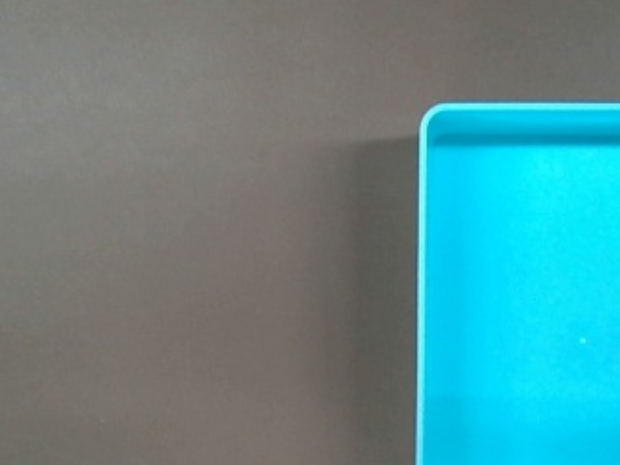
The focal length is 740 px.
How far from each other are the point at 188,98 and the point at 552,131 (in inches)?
9.09

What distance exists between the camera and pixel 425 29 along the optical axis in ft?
1.55

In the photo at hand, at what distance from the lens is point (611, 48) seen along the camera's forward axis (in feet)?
1.51

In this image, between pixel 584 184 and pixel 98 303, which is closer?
pixel 584 184

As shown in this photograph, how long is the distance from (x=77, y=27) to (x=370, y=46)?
0.19 metres

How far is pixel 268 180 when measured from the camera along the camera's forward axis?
1.612ft

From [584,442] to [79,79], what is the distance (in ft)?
1.36

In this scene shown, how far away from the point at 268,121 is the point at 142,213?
4.09 inches

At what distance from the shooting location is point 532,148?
47.1 centimetres

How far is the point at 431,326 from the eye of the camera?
484mm

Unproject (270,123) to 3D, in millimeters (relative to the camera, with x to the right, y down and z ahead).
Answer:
(-24, -69, 488)

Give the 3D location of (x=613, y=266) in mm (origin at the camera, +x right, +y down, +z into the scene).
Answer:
(199, 22, 472)

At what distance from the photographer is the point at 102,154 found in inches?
19.89

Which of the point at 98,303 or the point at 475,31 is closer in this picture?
the point at 475,31

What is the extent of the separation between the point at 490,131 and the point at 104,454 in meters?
0.34

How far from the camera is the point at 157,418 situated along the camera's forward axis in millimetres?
516

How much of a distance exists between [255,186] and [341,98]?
7.9cm

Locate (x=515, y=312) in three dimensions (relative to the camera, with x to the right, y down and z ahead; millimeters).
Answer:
(137, 53, 480)

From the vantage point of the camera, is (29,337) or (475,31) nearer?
(475,31)

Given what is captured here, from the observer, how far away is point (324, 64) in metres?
0.48

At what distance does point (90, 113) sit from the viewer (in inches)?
19.85
